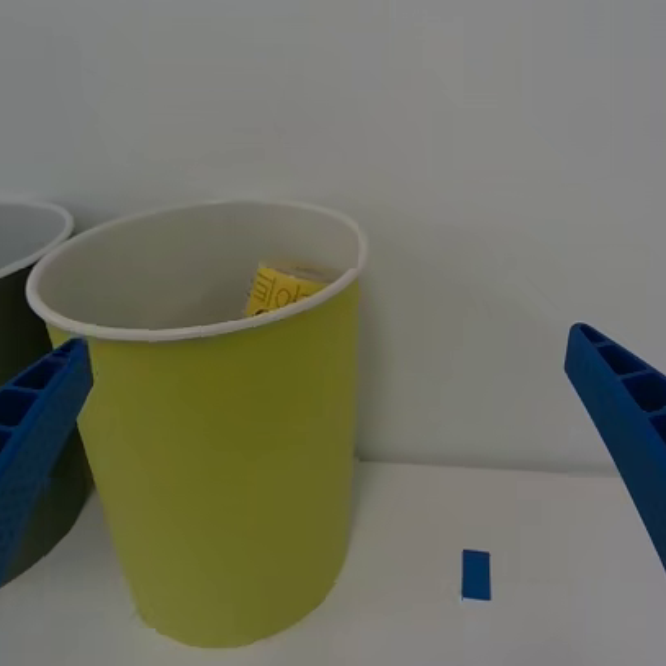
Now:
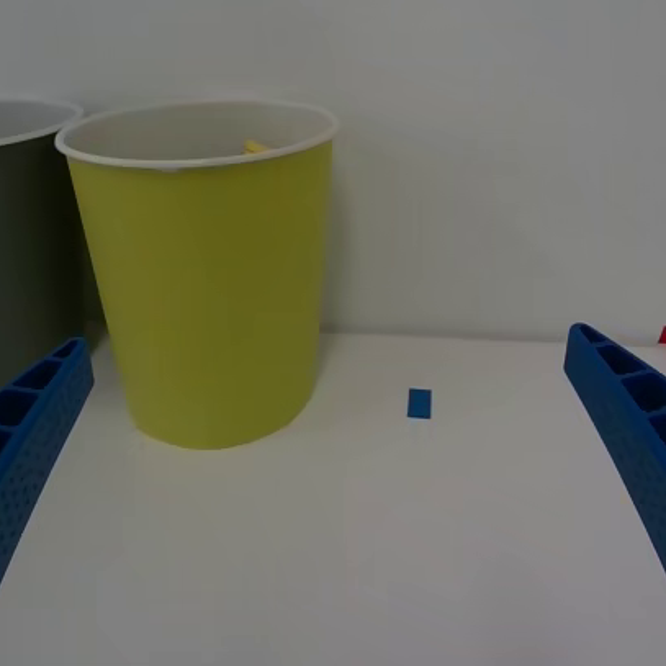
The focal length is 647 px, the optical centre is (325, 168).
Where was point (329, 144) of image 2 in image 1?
[356, 281]
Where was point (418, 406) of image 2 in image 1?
[474, 579]
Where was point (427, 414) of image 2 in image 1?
[487, 593]
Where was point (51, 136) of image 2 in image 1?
[26, 272]
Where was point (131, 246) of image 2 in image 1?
[117, 423]
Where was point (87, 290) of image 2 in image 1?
hidden
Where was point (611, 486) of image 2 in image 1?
out of view
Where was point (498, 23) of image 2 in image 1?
[554, 112]
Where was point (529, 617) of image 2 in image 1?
out of view
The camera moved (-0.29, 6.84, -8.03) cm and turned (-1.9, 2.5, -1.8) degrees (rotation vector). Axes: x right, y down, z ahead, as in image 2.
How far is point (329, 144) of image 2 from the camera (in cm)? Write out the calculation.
Match in image 1: (356, 281)
Lens distortion: small
Without the rotation = (356, 281) rotated by (1.9, -2.5, 1.8) degrees = (324, 259)
Shift in y = 259 - 144 = 115 px
Pixels from centre = 259 - 168 = 91 px
Depth = (focal length * move down - pixels from centre * move ahead) / shift = (647 * 6.84 - 91 * (-8.03)) / 115 = (4425.48 - (-730.73)) / 115 = 5156.21 / 115 = 44.8 cm
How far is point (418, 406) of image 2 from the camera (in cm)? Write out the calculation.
Match in image 1: (474, 579)
Lens distortion: too large to triangulate
Estimated depth ~ 51.9 cm
